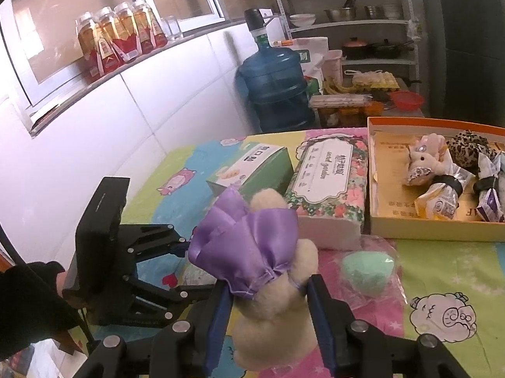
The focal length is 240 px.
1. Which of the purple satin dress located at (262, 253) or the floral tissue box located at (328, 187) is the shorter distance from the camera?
the purple satin dress
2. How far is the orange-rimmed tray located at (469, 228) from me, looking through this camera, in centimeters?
18.4 centimeters
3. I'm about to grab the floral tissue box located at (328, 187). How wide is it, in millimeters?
80 millimeters
